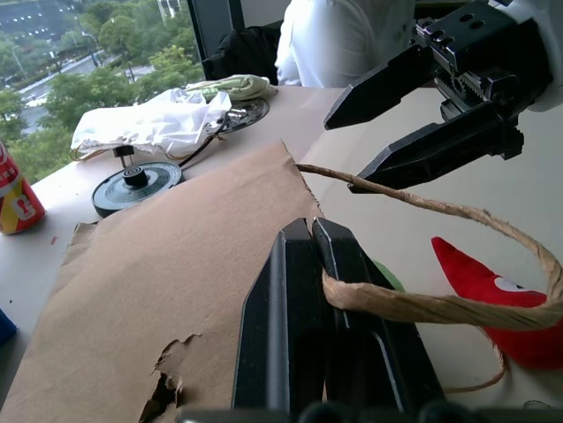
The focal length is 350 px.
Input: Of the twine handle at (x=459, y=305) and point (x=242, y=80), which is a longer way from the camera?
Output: Point (x=242, y=80).
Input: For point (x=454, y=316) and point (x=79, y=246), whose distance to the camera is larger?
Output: Point (x=79, y=246).
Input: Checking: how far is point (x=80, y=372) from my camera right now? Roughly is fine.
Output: 12 centimeters.
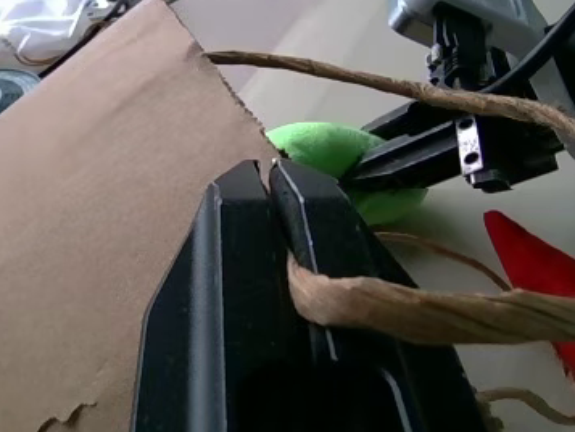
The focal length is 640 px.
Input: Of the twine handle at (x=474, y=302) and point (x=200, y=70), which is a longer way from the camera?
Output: Point (x=200, y=70).
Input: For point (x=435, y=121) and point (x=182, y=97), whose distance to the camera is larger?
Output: Point (x=435, y=121).
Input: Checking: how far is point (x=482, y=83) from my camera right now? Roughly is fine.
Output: 23 centimeters.
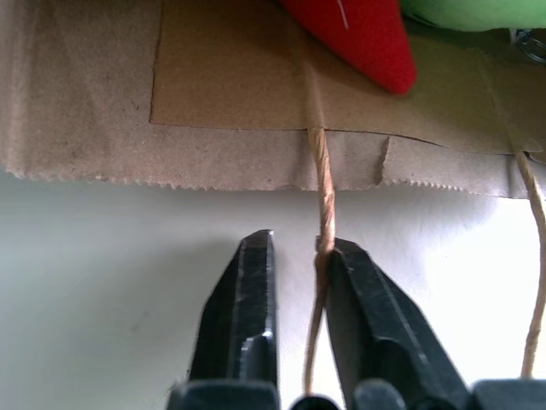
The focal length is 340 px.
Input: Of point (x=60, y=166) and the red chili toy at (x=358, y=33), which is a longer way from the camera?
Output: The red chili toy at (x=358, y=33).
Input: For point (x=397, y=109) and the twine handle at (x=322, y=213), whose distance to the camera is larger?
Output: Point (x=397, y=109).
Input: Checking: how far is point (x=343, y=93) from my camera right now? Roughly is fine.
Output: 11 centimeters.
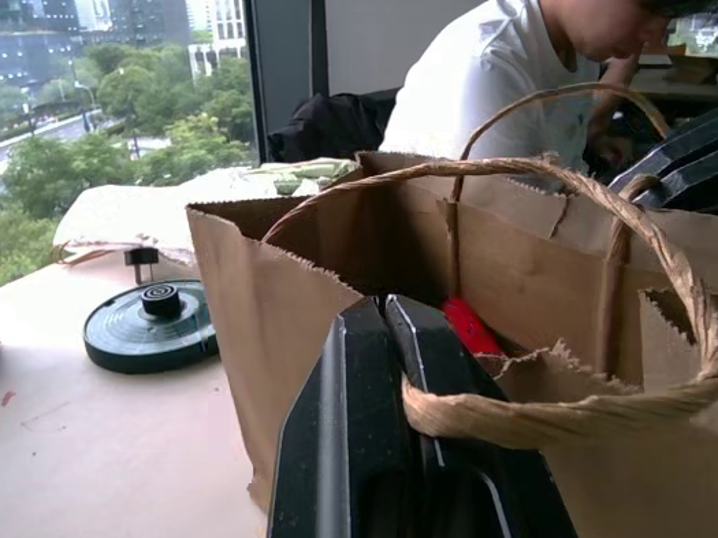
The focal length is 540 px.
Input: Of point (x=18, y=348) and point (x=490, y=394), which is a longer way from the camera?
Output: Point (x=18, y=348).
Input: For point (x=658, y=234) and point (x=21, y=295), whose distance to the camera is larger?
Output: Point (x=21, y=295).
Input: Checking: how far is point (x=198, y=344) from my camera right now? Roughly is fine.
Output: 41 centimeters.
